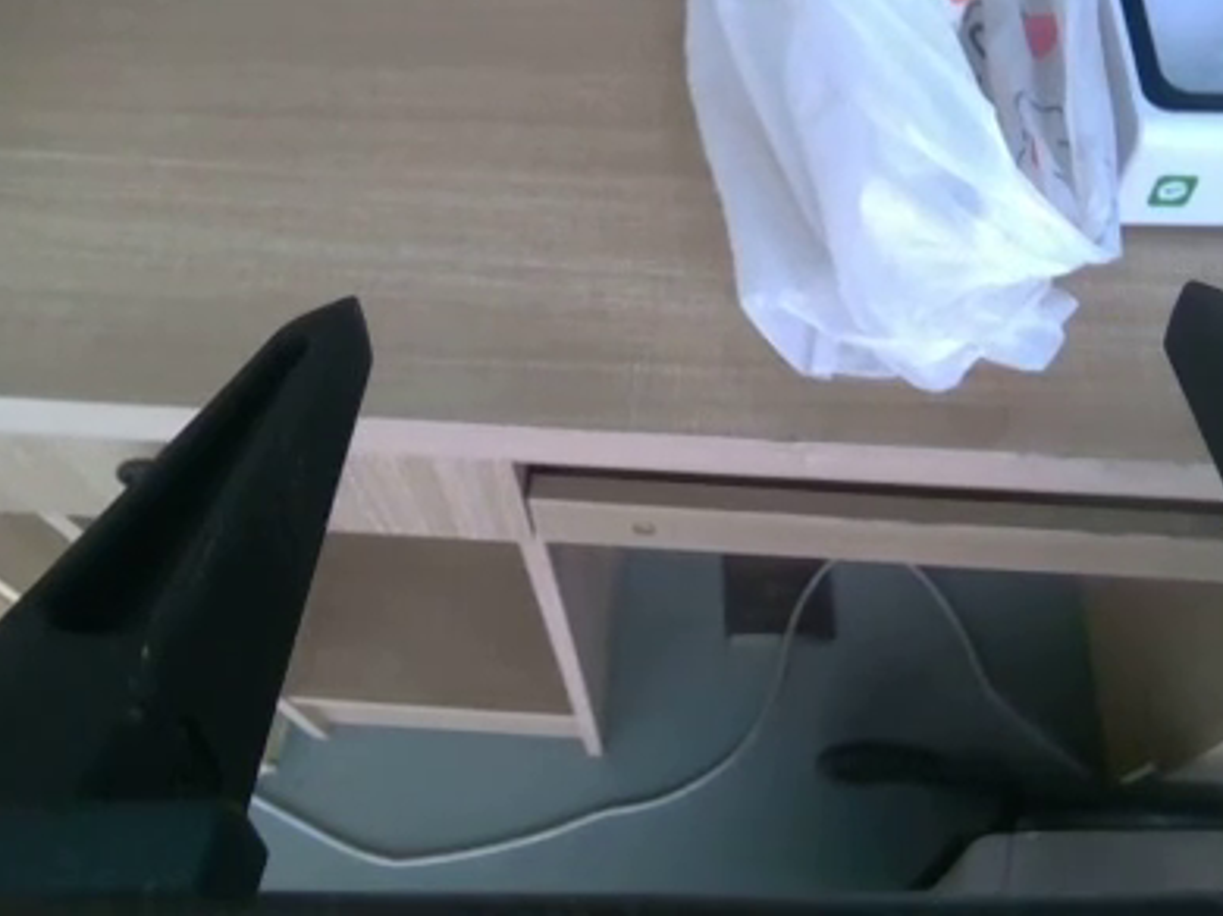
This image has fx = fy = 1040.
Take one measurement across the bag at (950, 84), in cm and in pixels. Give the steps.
True size ≈ 16.1 cm
Opposite edges: (695, 94), (1105, 79)
Apparent size = √((1105 - 695)² + (94 - 79)²) = 410 px
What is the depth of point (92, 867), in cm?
6.4
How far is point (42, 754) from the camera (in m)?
0.070
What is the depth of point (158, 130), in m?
0.467
